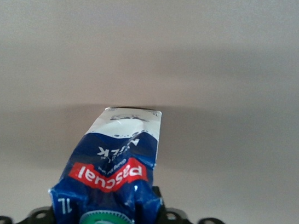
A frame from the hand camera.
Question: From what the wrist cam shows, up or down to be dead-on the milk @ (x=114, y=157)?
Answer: up

